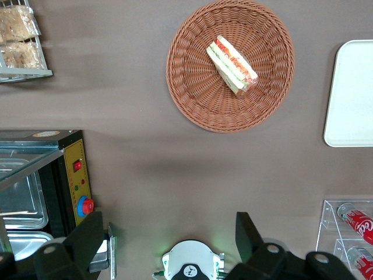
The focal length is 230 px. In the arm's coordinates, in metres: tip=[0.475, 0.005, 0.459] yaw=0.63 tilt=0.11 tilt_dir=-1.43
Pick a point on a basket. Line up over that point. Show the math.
Basket: at (192, 99)
Where the gripper would land: (190, 121)
Error right in the picture ~ 0.004 m
Error up in the picture ~ 0.050 m
Picture right, in the arm's axes = (cos(yaw), sin(yaw)) = (cos(0.63), sin(0.63)) = (0.808, 0.589)
Picture up, in the arm's axes = (-sin(yaw), cos(yaw)) = (-0.589, 0.808)
Move = error right * picture right + error up * picture up = 0.004 * (0.808, 0.589) + 0.050 * (-0.589, 0.808) = (-0.026, 0.043) m
Target = tip + move = (0.475, 0.005) + (-0.026, 0.043) = (0.449, 0.048) m
Distance to move = sqrt((-0.026)**2 + 0.043**2) = 0.050 m
Already lined up (within 0.02 m)? 0.050 >= 0.02, so no
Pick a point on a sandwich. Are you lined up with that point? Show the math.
Sandwich: at (231, 66)
Where the gripper would land: (190, 121)
Error right in the picture ~ 0.089 m
Error up in the picture ~ 0.125 m
Picture right, in the arm's axes = (cos(yaw), sin(yaw)) = (cos(0.63), sin(0.63)) = (0.808, 0.589)
Picture up, in the arm's axes = (-sin(yaw), cos(yaw)) = (-0.589, 0.808)
Move = error right * picture right + error up * picture up = 0.089 * (0.808, 0.589) + 0.125 * (-0.589, 0.808) = (-0.002, 0.153) m
Target = tip + move = (0.475, 0.005) + (-0.002, 0.153) = (0.473, 0.158) m
Distance to move = sqrt((-0.002)**2 + 0.153**2) = 0.153 m
Lined up (within 0.02 m)? 0.153 >= 0.02, so no
